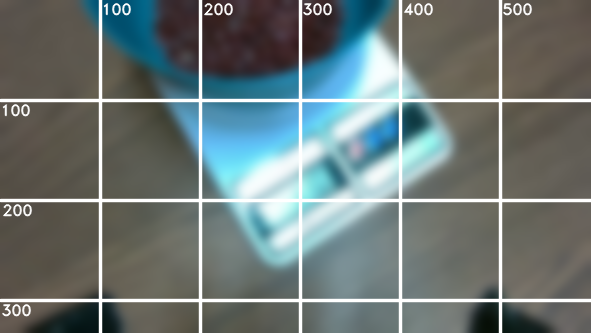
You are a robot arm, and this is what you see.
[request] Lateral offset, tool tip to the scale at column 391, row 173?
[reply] right by 60 millimetres
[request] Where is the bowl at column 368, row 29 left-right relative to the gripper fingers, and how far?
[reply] right by 32 millimetres
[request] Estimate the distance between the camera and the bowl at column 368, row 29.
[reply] about 171 millimetres
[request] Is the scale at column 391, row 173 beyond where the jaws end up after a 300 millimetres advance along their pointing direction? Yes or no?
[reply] no
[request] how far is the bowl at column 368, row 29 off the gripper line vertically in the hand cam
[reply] up by 61 millimetres
